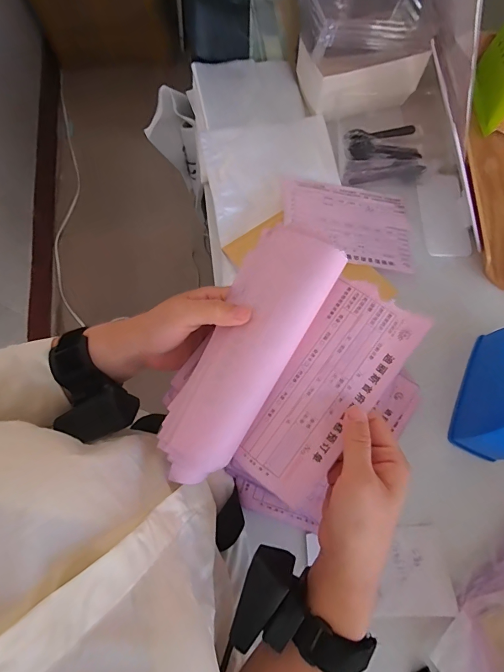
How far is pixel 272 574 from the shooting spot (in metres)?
0.256

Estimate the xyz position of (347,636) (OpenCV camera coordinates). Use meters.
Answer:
(0.066, 0.206, 0.249)

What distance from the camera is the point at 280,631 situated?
249mm

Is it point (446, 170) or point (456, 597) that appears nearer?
point (456, 597)

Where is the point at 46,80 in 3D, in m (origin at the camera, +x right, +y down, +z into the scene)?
(-0.822, -1.026, 1.476)

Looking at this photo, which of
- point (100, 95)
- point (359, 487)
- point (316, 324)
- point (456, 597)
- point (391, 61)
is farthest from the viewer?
point (100, 95)

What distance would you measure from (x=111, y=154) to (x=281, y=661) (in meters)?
1.789

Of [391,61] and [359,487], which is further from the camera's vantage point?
[391,61]

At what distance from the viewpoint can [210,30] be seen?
583 mm

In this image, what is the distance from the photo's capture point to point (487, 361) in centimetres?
41.4

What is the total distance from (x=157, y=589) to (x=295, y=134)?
53.3 centimetres

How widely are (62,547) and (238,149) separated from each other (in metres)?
0.484

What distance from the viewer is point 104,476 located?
0.716ft

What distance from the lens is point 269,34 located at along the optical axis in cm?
79.9

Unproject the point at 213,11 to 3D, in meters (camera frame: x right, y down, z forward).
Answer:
(-0.062, -0.525, 0.586)

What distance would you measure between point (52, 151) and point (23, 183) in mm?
424

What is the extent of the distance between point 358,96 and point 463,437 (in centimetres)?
46.6

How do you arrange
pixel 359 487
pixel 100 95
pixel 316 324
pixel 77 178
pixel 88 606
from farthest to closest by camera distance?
pixel 100 95 → pixel 77 178 → pixel 316 324 → pixel 359 487 → pixel 88 606

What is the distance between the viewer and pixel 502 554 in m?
0.367

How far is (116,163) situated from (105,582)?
171.1 cm

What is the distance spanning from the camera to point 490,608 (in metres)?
0.347

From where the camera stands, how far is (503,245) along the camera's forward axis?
48.1 centimetres

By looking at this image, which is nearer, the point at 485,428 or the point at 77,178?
the point at 485,428
